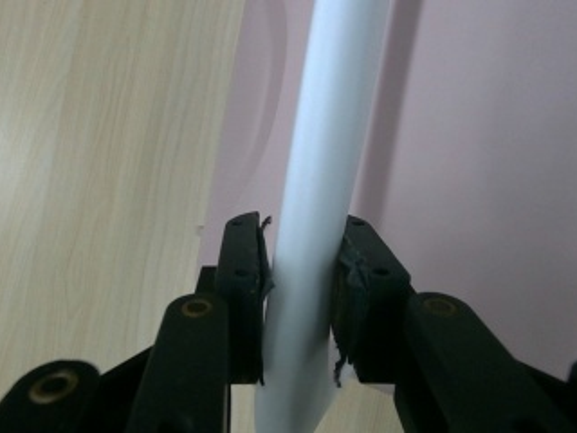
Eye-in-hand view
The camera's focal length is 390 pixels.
The white bar at pixel [314, 224] lies at roughly 9 centimeters from the camera.
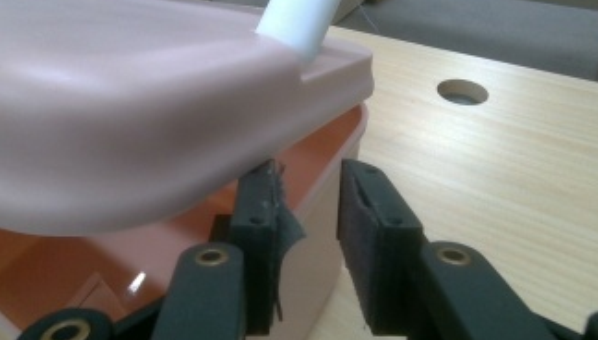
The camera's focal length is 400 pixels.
The surface at [416, 163] lies at roughly 34 centimeters from the camera.
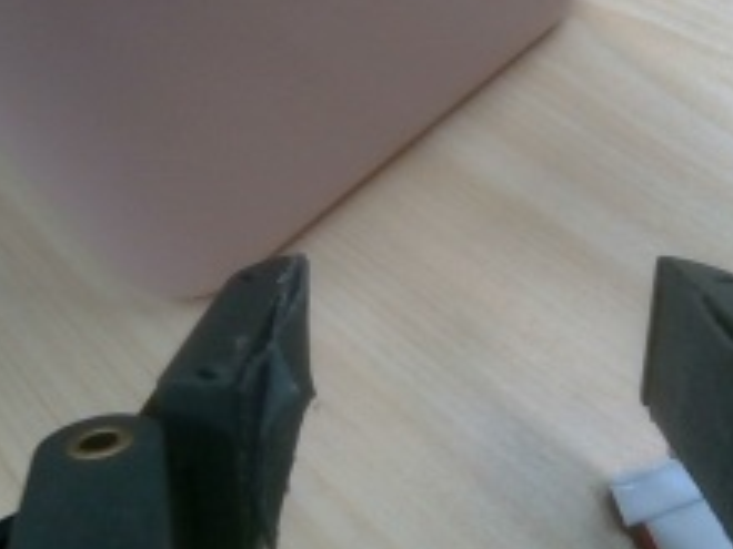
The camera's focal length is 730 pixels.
The surface at [161, 187] lies at roughly 14 centimeters from the camera.
